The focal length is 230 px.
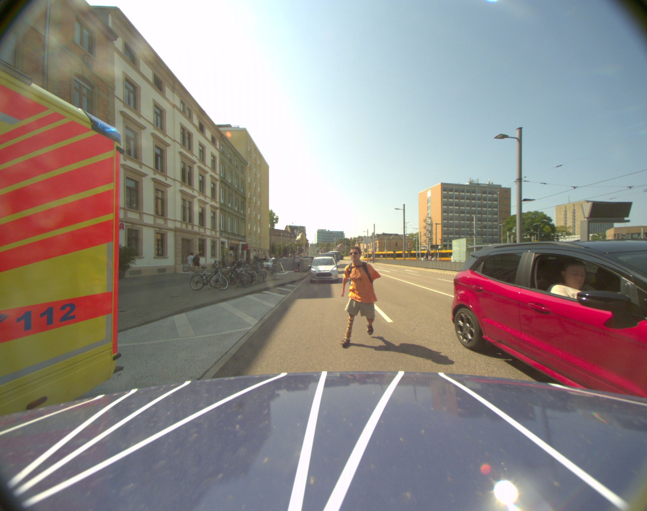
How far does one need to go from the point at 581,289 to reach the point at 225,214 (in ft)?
107

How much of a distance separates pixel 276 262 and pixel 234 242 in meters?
13.5

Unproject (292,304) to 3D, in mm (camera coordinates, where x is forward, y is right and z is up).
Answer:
(8064, -1132, -1639)

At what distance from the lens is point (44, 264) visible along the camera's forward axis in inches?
64.3

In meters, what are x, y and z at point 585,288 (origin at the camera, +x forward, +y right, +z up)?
(2.27, 2.61, -0.31)

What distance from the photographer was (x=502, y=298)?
2.83m

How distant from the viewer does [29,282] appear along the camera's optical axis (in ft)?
5.02

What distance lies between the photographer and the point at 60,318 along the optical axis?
1.70 metres

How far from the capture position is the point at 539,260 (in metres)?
2.54

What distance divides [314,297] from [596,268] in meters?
7.91

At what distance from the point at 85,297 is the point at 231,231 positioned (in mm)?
32801

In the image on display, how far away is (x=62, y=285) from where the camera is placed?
171 centimetres

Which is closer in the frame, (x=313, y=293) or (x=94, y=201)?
(x=94, y=201)

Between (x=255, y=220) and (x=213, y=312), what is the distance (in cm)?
3829

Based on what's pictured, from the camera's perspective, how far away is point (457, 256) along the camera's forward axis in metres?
38.3

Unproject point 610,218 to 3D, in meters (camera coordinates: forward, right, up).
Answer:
(9.71, 12.23, 1.69)

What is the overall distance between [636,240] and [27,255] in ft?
272

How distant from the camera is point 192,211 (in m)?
22.4

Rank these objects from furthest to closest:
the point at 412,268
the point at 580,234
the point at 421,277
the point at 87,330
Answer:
1. the point at 412,268
2. the point at 421,277
3. the point at 580,234
4. the point at 87,330

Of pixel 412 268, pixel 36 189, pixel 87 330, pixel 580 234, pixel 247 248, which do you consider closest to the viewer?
pixel 36 189

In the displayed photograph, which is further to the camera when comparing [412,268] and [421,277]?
[412,268]

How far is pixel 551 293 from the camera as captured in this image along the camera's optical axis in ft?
8.12

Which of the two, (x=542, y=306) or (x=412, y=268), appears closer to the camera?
(x=542, y=306)
